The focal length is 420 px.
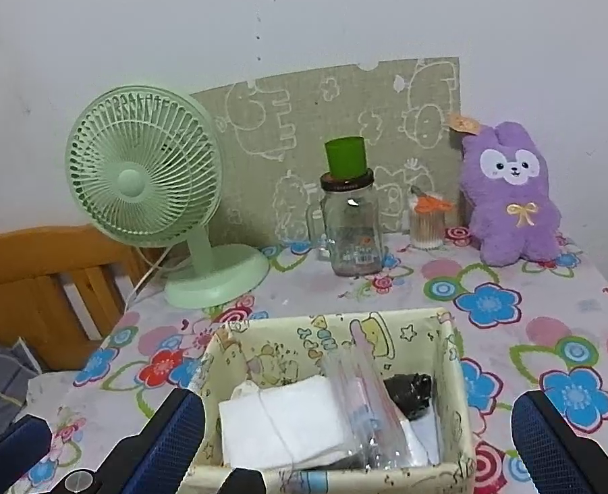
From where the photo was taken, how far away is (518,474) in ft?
0.839

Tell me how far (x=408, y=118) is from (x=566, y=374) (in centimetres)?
44.1

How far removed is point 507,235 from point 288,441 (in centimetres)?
40.9

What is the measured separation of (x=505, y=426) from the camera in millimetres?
301

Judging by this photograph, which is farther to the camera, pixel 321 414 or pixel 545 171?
pixel 545 171

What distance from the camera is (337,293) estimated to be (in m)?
0.552

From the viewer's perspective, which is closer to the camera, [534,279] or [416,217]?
[534,279]

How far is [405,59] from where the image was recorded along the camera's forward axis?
1.885 ft

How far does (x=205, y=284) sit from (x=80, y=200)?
22.3 cm

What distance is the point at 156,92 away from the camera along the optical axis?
0.431 meters

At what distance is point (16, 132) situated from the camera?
696 mm

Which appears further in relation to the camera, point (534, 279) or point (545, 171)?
point (545, 171)

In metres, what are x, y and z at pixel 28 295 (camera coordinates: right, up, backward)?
(-0.671, -0.099, -0.841)

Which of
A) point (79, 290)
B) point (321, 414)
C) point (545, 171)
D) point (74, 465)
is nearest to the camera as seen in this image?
point (321, 414)

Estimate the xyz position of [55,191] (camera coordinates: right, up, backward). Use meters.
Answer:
(-0.515, 0.123, -0.744)

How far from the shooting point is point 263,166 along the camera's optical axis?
0.682m

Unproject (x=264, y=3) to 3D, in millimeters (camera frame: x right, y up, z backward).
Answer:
(-71, 375, -563)

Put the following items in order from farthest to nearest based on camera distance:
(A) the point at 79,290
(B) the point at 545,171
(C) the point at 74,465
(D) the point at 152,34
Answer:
(A) the point at 79,290, (D) the point at 152,34, (B) the point at 545,171, (C) the point at 74,465

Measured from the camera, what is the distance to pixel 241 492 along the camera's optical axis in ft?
0.310

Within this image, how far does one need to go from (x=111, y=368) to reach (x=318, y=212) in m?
0.413

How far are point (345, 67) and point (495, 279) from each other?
38.2 centimetres

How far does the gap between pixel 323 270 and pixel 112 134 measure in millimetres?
354

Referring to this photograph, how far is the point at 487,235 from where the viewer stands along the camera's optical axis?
533mm
